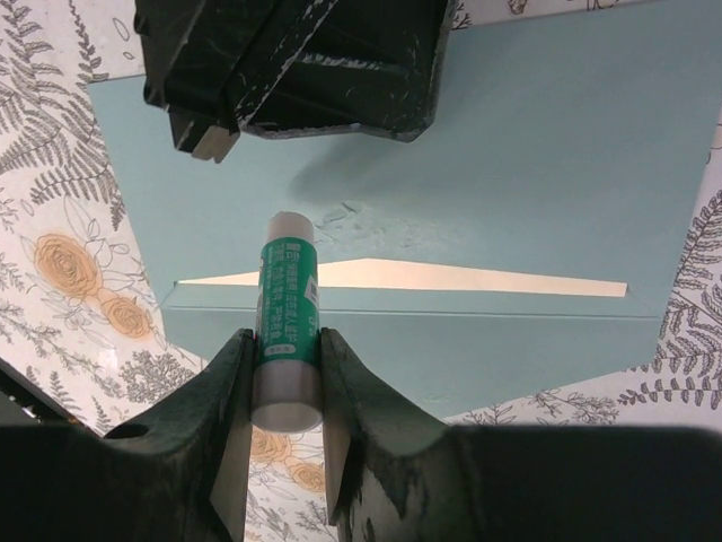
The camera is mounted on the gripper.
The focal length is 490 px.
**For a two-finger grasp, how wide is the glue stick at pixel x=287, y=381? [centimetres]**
1.8 centimetres.

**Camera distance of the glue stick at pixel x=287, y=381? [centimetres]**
12.5 centimetres.

